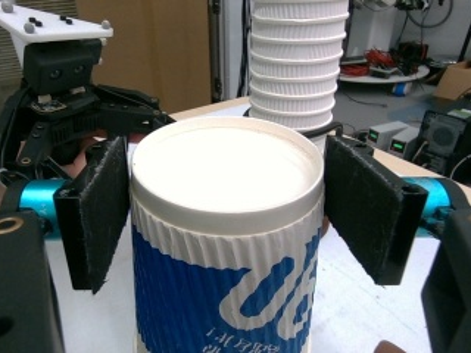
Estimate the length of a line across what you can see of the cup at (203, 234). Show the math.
Physical size ≈ 5.4 cm
Endpoints: (133, 234), (320, 234)
Size in pixels = 320 - 133 = 187 px
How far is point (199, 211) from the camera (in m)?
0.077
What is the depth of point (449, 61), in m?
2.643
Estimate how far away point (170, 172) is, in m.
0.092
